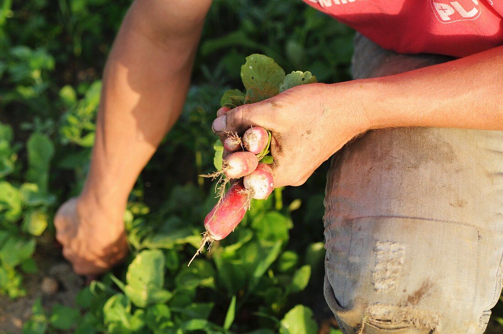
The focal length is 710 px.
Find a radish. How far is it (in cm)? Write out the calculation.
Pixel: (225, 216)
Opposite edges: (187, 265), (244, 187)
Size in the image = √((244 − 187)² + (265 − 187)²) = 97 px
Real size ≈ 5.2 cm
Distance from the camera = focal length × real size / size in the image = 710 × 5.2 / 97 = 38.1 cm
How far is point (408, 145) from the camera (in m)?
0.40
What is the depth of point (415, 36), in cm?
42.3
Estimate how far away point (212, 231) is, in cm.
38.6
